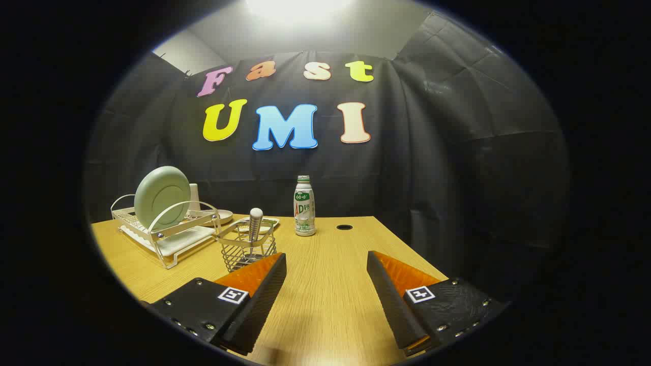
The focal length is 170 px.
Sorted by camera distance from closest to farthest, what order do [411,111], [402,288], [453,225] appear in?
[402,288] → [453,225] → [411,111]

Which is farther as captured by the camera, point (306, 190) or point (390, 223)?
point (390, 223)

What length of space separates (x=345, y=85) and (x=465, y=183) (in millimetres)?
953

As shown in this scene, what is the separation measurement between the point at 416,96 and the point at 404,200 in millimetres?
699

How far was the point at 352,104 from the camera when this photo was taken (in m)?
0.88

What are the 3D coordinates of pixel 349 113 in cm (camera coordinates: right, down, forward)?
(11.2, -51.9, 88.5)

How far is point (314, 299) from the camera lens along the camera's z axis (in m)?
0.19

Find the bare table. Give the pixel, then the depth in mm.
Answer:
[325, 305], 173 mm

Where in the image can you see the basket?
(247, 251)

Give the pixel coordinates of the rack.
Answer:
(170, 234)

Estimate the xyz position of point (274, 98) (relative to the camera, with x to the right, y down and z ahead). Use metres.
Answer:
(-0.344, -0.647, 0.842)

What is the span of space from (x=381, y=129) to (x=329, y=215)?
64.1 centimetres

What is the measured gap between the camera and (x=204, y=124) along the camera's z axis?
2.590 ft

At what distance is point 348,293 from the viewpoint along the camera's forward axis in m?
0.20

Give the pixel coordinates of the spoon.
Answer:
(255, 223)

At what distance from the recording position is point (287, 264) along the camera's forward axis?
11.87 inches

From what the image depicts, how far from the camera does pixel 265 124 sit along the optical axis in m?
0.84

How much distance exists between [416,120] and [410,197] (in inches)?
19.50

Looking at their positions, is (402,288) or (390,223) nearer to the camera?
(402,288)

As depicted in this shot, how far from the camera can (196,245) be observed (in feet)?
0.98

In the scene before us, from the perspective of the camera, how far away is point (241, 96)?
0.82m
